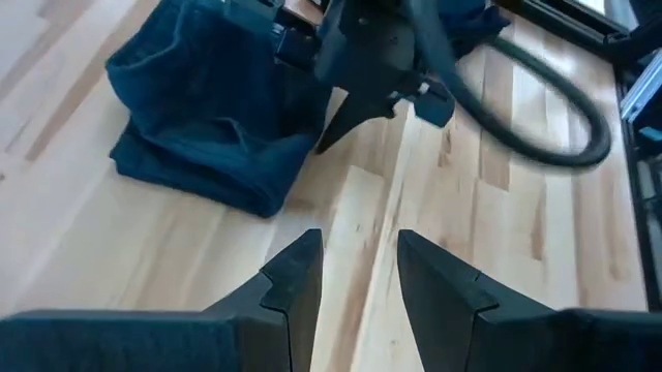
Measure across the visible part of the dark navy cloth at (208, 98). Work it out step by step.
Real size ≈ 15.7 cm
Edges: (106, 68), (320, 132)
Size in the image = √((320 − 106)² + (132 − 68)²) = 223 px
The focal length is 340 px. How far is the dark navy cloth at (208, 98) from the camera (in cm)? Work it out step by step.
Depth = focal length × real size ÷ size in the image = 340 × 15.7 ÷ 223 = 23.9 cm
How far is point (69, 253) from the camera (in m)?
0.223
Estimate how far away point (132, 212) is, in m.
0.244
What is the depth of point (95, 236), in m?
0.231
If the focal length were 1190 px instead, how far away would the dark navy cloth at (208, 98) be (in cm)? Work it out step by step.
Depth = focal length × real size ÷ size in the image = 1190 × 15.7 ÷ 223 = 83.8 cm
